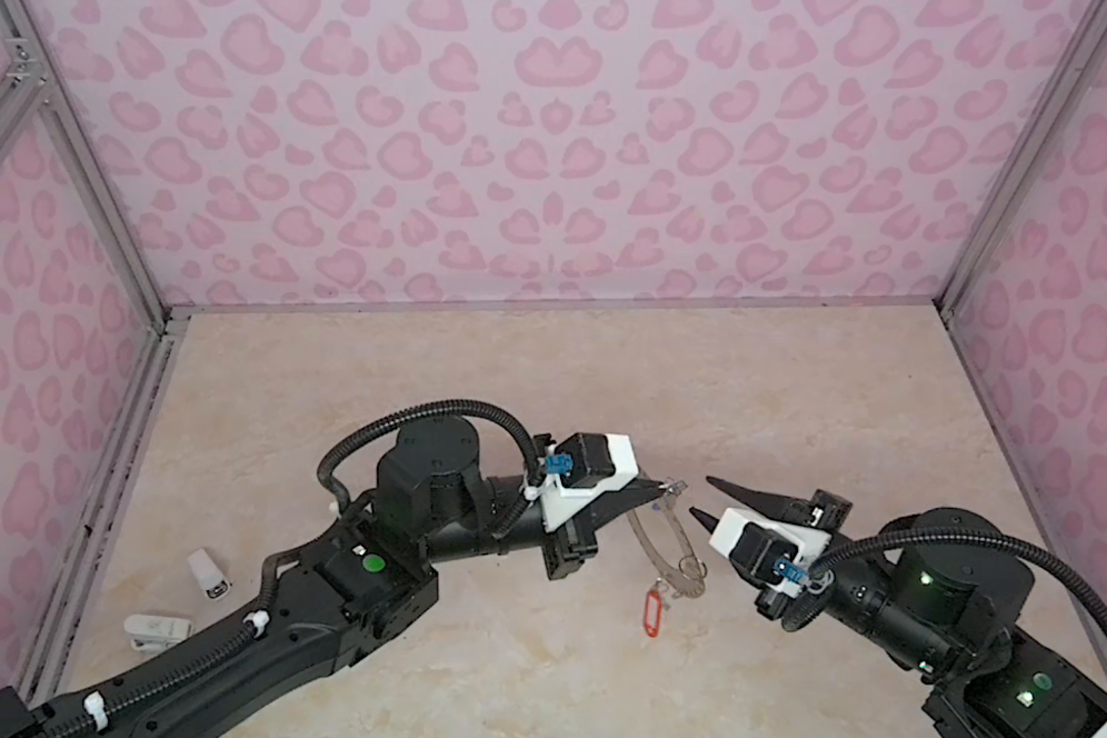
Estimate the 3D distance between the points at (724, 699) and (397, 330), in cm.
66.0
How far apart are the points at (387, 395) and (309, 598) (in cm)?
60.5
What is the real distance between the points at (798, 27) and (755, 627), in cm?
68.2
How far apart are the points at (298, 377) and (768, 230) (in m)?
0.693
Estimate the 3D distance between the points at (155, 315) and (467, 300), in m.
0.467
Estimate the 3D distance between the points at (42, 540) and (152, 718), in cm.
65.9
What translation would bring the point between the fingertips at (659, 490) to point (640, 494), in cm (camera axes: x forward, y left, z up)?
-2.1, 1.8, 0.0
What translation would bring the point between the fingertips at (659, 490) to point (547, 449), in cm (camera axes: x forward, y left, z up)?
-2.5, 9.1, 3.5
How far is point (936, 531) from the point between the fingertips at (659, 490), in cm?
20.5
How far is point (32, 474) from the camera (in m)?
0.986
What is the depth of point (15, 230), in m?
0.947
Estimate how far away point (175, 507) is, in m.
1.031
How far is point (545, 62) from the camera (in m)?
0.984
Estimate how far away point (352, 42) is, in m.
0.965
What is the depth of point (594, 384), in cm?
114.9
